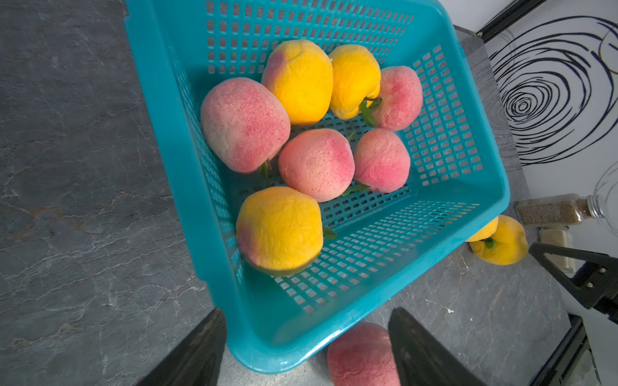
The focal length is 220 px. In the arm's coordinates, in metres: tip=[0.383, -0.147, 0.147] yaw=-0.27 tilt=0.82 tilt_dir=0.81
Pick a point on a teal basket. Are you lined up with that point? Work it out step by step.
Teal basket: at (198, 42)
Going straight down, the gripper lands at: (245, 280)
Error right in the picture ≈ -0.061 m
Error up in the picture ≈ 0.191 m
Picture right, in the arm's axes = (cos(yaw), sin(yaw)) = (cos(-0.27), sin(-0.27)) = (0.964, -0.267)
Picture up, in the arm's axes = (-sin(yaw), cos(yaw)) = (0.267, 0.964)
Move = error right × picture right + error up × picture up = -0.061 × (0.964, -0.267) + 0.191 × (0.267, 0.964) = (-0.008, 0.200) m
New position = tip + move = (0.383, -0.147) + (-0.008, 0.200) = (0.375, 0.053) m
Distance to move = √((-0.008)² + 0.200²) = 0.200 m
Lined up (within 0.02 m)? 0.200 ≥ 0.02, so no
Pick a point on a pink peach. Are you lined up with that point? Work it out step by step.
Pink peach: at (245, 121)
Going straight down, the gripper lands at: (245, 280)
Error right in the picture ≈ -0.023 m
Error up in the picture ≈ 0.115 m
Picture right, in the arm's axes = (cos(yaw), sin(yaw)) = (cos(-0.27), sin(-0.27)) = (0.964, -0.267)
Picture up, in the arm's axes = (-sin(yaw), cos(yaw)) = (0.267, 0.964)
Move = error right × picture right + error up × picture up = -0.023 × (0.964, -0.267) + 0.115 × (0.267, 0.964) = (0.009, 0.117) m
New position = tip + move = (0.383, -0.147) + (0.009, 0.117) = (0.392, -0.030) m
Distance to move = √(0.009² + 0.117²) = 0.117 m
Lined up (within 0.02 m)? 0.117 ≥ 0.02, so no
